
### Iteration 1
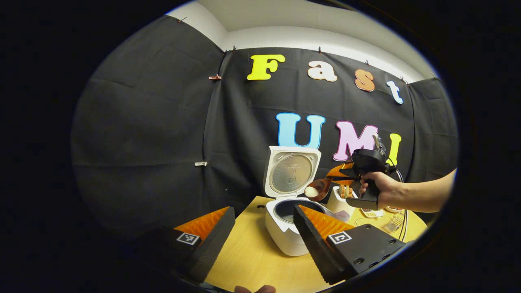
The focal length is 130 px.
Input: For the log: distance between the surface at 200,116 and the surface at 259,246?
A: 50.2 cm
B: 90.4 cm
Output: B

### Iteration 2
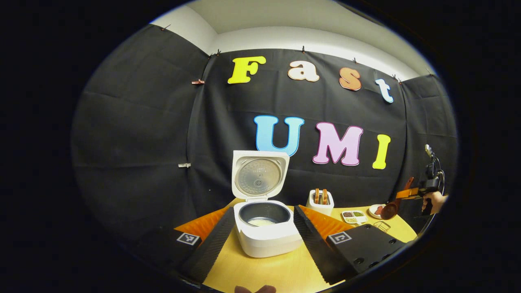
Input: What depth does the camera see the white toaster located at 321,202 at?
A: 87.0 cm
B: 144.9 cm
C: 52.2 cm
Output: C
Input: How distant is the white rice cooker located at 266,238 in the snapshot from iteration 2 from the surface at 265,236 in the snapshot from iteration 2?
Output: 0.7 cm
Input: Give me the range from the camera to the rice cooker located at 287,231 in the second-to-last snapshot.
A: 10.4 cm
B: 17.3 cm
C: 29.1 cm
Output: C
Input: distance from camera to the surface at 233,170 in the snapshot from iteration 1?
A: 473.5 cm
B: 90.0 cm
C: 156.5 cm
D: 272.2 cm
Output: B
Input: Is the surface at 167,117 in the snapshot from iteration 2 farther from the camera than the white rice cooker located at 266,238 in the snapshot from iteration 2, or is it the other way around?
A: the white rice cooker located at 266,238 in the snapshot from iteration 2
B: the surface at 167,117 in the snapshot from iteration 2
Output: B
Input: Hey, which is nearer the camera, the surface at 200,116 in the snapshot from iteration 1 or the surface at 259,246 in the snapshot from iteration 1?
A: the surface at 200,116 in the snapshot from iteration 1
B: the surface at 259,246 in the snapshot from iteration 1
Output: B
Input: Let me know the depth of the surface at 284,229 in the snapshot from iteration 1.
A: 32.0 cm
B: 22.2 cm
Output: A
